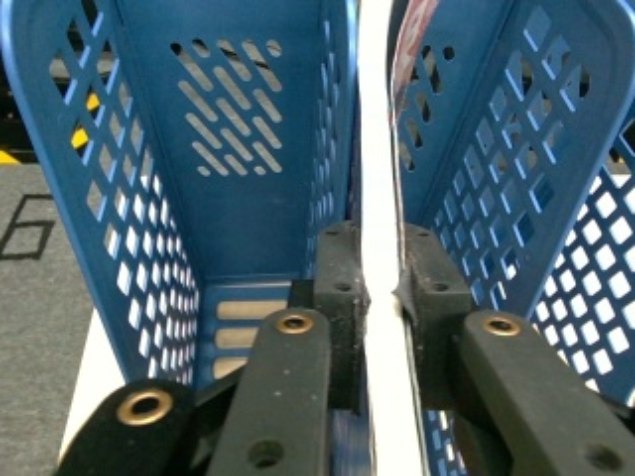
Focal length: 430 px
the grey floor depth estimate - 1157 mm
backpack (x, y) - not found
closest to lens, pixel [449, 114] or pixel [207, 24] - pixel [207, 24]
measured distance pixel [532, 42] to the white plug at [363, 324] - not in view
